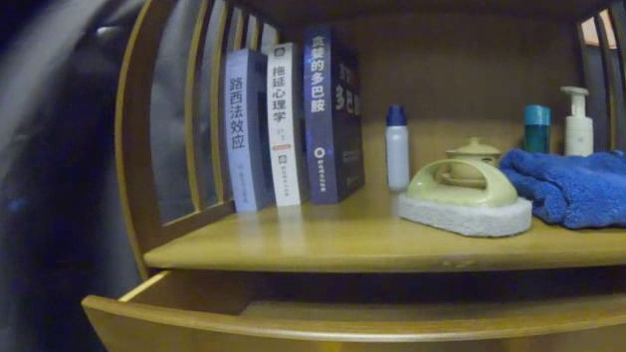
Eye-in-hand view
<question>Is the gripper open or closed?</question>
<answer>I can't tell, because the gripper's jaws aren't clearly visible.</answer>
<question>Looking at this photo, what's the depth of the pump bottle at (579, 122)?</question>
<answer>35.4cm</answer>
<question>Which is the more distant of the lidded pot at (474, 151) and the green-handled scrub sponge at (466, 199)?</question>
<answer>the lidded pot</answer>
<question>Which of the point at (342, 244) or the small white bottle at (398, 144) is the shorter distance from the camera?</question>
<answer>the point at (342, 244)</answer>
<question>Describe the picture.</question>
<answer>A wooden shelf holds upright books, several bottles, a green-handled scrubber and a blue towel, with an open drawer below.</answer>
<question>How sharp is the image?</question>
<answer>Slightly soft and blurry</answer>
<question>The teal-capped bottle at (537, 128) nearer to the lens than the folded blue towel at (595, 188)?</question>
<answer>no</answer>
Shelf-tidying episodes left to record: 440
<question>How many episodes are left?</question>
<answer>440 episodes</answer>
